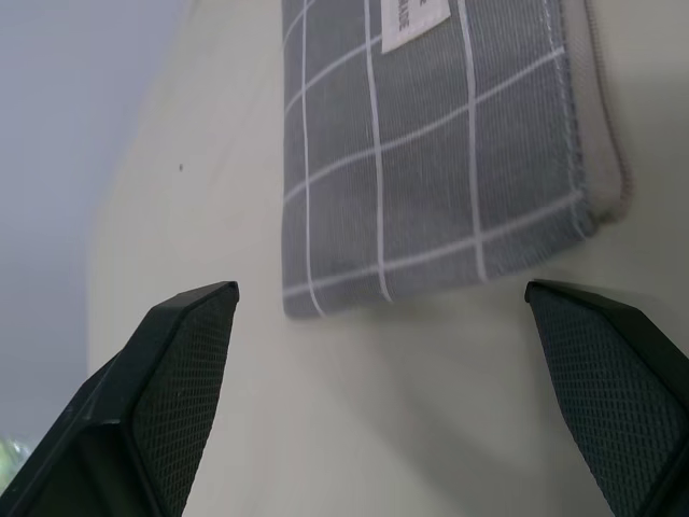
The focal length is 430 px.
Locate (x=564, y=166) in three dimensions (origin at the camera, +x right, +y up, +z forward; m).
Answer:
(0.045, 0.019, 0.086)

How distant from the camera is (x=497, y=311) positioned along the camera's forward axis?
99mm

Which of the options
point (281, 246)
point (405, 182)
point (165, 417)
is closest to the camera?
point (165, 417)

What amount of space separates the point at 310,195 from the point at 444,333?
0.080m

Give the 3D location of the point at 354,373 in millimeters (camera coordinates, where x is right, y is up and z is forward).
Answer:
(3, -34, 129)

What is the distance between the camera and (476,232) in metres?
0.102

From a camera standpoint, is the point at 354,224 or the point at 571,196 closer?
the point at 571,196

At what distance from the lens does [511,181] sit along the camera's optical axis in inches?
3.78

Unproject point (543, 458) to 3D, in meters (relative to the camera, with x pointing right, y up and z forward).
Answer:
(0.039, -0.039, 0.083)

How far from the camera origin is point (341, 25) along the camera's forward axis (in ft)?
0.537

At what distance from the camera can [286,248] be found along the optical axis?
0.564ft

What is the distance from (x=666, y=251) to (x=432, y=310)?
53 millimetres

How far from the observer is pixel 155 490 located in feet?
0.201

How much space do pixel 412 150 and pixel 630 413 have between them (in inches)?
3.38

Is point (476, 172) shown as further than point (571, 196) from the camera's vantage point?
Yes

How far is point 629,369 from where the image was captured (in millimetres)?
66

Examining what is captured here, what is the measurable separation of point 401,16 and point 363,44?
0.018m

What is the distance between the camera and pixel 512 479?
3.41 inches

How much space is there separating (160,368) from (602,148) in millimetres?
89

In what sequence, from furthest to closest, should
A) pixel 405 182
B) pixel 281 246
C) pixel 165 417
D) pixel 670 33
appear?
pixel 281 246 → pixel 405 182 → pixel 670 33 → pixel 165 417

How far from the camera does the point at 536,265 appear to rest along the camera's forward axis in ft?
0.304
